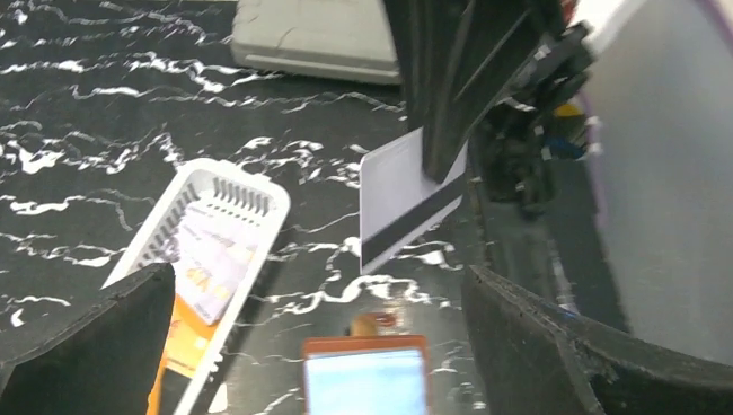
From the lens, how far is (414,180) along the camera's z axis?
0.215 m

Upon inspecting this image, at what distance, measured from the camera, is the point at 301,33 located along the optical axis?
522 millimetres

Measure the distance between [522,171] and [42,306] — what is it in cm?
47.5

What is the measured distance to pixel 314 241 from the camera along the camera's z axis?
464mm

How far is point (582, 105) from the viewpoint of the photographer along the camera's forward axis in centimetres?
59.2

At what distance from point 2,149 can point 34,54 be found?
0.128 meters

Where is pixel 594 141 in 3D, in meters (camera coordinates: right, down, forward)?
(0.254, -0.074, 0.569)

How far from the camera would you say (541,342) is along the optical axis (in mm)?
98

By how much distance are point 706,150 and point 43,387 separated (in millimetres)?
682

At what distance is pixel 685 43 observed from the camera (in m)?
0.670

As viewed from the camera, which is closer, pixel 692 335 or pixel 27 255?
pixel 27 255

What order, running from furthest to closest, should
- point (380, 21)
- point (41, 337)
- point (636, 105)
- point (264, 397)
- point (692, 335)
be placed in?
point (636, 105), point (380, 21), point (692, 335), point (264, 397), point (41, 337)

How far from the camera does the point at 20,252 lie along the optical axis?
416mm

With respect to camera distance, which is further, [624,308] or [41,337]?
[624,308]

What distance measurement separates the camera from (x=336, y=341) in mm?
399

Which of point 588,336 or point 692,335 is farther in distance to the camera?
point 692,335

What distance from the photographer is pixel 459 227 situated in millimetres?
496

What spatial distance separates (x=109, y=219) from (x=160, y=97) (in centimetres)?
15.1

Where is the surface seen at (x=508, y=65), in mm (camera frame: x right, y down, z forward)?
(61, -61, 219)

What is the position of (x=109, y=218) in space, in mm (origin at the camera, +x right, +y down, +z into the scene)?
(-245, 10, 444)

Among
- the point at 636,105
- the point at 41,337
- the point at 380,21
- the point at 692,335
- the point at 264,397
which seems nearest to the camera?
the point at 41,337

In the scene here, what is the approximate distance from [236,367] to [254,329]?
35mm

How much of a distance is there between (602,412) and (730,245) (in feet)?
1.851
